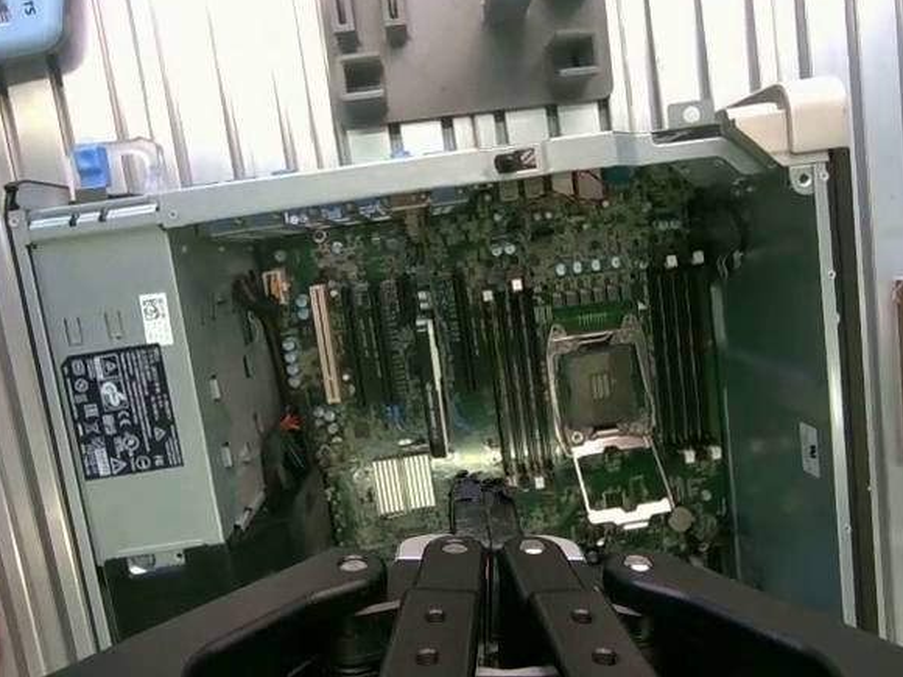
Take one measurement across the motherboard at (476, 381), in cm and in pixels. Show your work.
Actual size ≈ 32.2 cm
Opposite edges: (284, 396), (714, 363)
Apparent size = √((714 - 284)² + (396 - 363)²) = 431 px
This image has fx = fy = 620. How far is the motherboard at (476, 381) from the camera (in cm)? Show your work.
Depth = focal length × actual size / apparent size = 620 × 32.2 / 431 = 46.3 cm
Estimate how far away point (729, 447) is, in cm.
46.4
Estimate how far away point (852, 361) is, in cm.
31.3
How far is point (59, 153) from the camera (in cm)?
45.1
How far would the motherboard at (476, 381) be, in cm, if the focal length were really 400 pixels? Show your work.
Depth = focal length × actual size / apparent size = 400 × 32.2 / 431 = 29.9 cm
